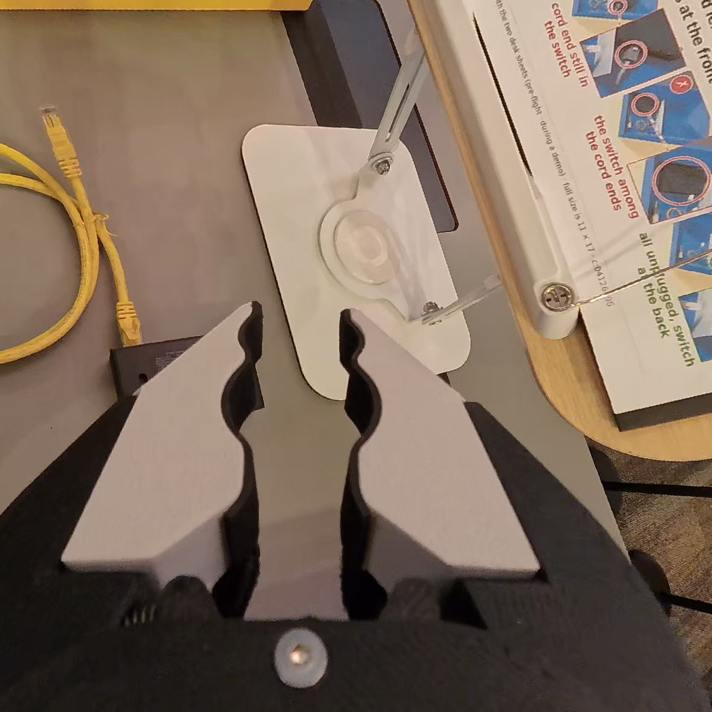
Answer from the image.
nearer the camera? the spot at column 570, row 153 or the spot at column 151, row 439 the spot at column 151, row 439
distance camera the spot at column 224, row 70 about 34.1 cm
Which has the larger depth value, the spot at column 77, row 141 or the spot at column 214, row 5? the spot at column 214, row 5
Can you tell how far the spot at column 538, row 639 is from the camera? about 5.9 cm
How far does the camera sit from the spot at column 609, row 566? about 6.9 cm
From the spot at column 214, row 5, how far is the spot at column 224, row 70? about 5.3 cm
